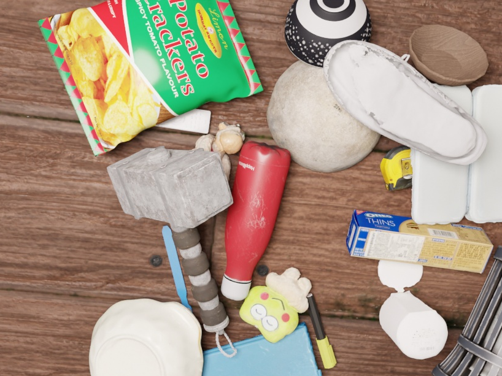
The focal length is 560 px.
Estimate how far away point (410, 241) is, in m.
0.825
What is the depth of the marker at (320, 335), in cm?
89.5
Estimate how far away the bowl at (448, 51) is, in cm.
80.8
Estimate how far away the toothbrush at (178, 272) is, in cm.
87.1
